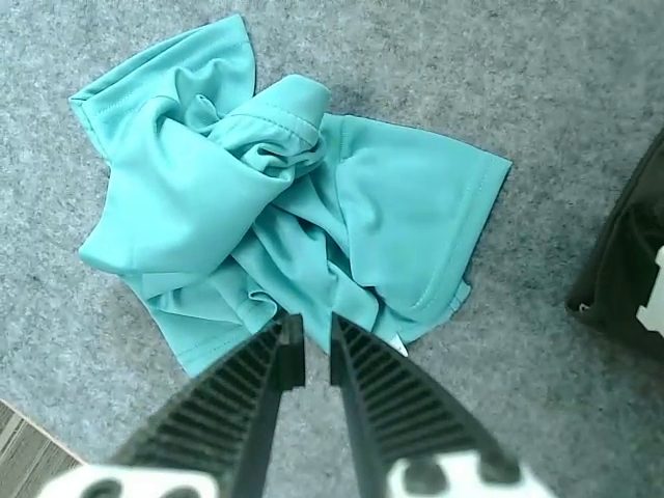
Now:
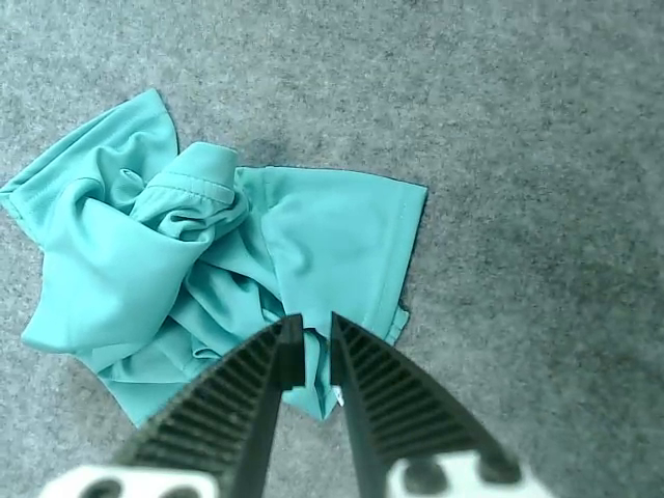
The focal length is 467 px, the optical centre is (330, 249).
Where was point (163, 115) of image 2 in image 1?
[245, 45]
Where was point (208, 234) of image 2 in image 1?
[289, 174]
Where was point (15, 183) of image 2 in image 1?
[88, 91]
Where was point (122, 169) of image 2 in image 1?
[199, 95]
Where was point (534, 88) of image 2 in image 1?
[641, 74]
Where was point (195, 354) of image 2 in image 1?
[250, 295]
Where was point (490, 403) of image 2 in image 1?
[537, 389]
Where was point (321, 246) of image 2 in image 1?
[392, 206]
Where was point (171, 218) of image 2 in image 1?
[258, 150]
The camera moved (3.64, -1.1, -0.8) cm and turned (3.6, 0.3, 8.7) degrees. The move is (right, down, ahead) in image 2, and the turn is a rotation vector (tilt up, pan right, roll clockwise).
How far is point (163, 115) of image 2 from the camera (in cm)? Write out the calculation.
In image 1: (245, 45)
Lens distortion: small
With the camera's turn undone = (245, 45) rotated by (-3.6, -0.3, -8.7) degrees = (218, 94)
Shift in x = 218 - 163 = 55 px
Pixels from centre = 218 - 330 = -112 px
Depth = (focal length * move right - pixels from centre * move ahead) / shift = (467 * 3.64 - (-112) * (-0.8)) / 55 = (1699.88 - 89.6) / 55 = 1610.28 / 55 = 29.3 cm
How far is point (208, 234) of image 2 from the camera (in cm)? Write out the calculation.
In image 1: (289, 174)
Lens distortion: small
With the camera's turn undone = (289, 174) rotated by (-3.6, -0.3, -8.7) degrees = (278, 211)
Shift in x = 278 - 208 = 70 px
Pixels from centre = 278 - 330 = -52 px
Depth = (focal length * move right - pixels from centre * move ahead) / shift = (467 * 3.64 - (-52) * (-0.8)) / 70 = (1699.88 - 41.6) / 70 = 1658.28 / 70 = 23.7 cm
